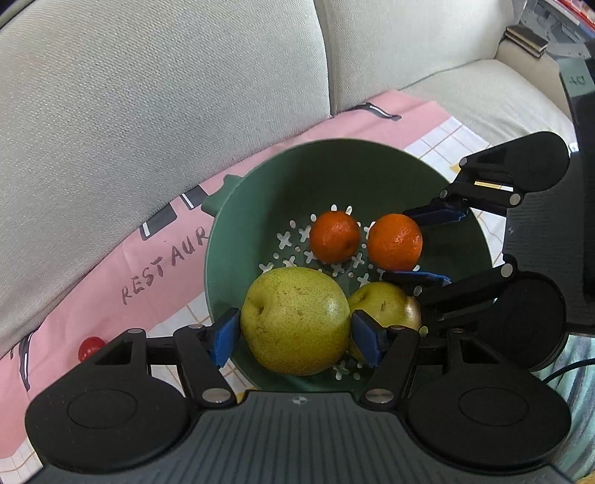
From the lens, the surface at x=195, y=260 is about 24.6 cm away.
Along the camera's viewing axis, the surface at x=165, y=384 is 6.0 cm out.
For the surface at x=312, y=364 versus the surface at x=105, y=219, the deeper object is the surface at x=105, y=219.
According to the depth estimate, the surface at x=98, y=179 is 21.5 cm from the camera.
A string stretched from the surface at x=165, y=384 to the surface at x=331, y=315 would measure 8.2 cm.
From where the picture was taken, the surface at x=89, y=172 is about 20.4 cm away.
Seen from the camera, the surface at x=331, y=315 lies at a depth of 12.6 cm.
